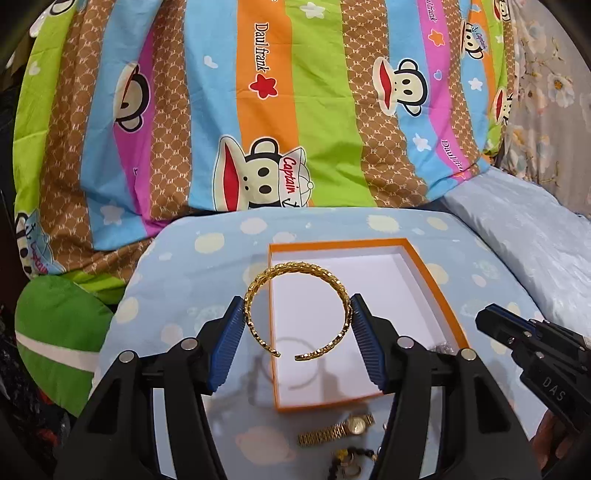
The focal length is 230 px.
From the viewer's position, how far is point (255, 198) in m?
0.451

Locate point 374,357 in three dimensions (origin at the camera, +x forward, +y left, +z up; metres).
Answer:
(0.073, -0.029, -0.044)

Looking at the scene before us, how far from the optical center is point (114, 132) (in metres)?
0.357

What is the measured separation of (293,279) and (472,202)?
1.558ft

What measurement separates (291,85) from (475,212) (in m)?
0.513

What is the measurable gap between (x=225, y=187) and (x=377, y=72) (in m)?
0.508

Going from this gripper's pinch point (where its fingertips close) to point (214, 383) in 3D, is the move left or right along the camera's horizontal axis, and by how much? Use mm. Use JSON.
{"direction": "left", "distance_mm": 27}

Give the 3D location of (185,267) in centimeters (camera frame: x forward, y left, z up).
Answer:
(30.8, 16.2, -4.0)

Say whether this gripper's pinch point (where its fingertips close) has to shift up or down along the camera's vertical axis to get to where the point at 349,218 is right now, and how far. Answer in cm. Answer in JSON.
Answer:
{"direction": "up", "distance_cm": 7.5}

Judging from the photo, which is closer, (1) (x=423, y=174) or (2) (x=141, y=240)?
(2) (x=141, y=240)

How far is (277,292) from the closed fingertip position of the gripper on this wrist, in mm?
151

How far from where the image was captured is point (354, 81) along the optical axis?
46.7 centimetres

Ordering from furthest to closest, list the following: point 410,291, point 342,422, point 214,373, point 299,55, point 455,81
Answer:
point 455,81 > point 299,55 > point 410,291 > point 342,422 > point 214,373

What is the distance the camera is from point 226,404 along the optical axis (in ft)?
0.541

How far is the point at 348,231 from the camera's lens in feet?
1.263

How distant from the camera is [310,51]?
0.415m

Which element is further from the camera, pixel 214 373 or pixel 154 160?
pixel 154 160

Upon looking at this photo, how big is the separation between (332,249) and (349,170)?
263 millimetres

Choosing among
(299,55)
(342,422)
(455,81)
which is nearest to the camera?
(342,422)

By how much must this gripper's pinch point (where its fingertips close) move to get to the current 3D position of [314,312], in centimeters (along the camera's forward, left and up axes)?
(12.4, -2.3, -5.0)

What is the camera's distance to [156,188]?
43.9 cm

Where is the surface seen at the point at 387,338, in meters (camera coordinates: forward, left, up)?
(0.076, -0.035, -0.038)

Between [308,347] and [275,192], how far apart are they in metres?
0.321

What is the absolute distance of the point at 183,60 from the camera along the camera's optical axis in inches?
13.74

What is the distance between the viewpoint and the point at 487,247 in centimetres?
35.2

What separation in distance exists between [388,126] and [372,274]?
16.54 inches

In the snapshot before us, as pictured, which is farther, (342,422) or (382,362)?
(342,422)
